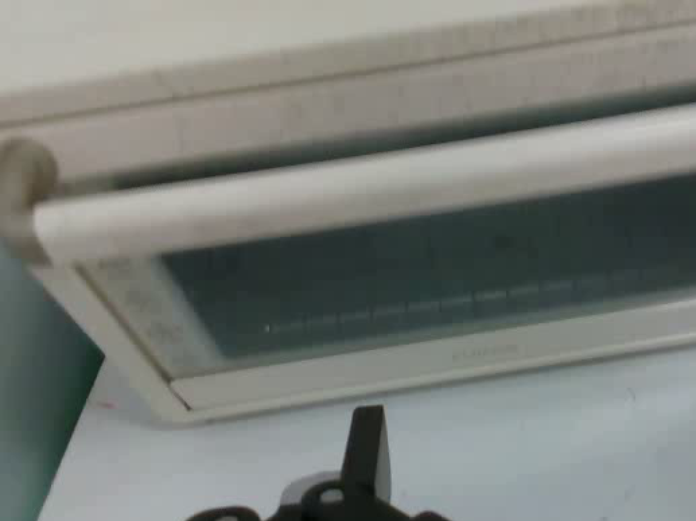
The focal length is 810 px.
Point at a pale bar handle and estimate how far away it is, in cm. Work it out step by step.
Location: (444, 170)
Endpoints: (446, 145), (455, 208)
Apparent size = sqrt((455 - 446)^2 + (208 - 145)^2) = 64 px
True size ≈ 2.3 cm
Distance from the camera = focal length * true size / apparent size = 810 * 2.3 / 64 = 29.1 cm
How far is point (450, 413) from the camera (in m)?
0.56
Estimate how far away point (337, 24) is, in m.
0.30
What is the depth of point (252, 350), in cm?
50.2
